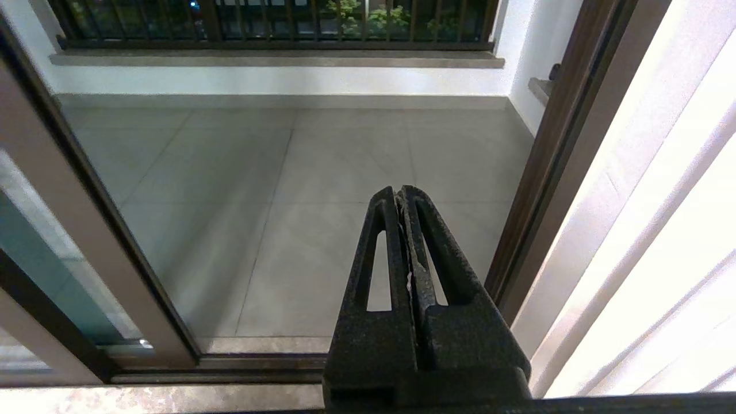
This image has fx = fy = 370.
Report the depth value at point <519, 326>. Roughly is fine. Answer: ~86 cm
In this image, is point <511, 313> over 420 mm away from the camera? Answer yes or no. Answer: yes
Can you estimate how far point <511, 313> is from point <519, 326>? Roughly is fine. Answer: ~4 cm
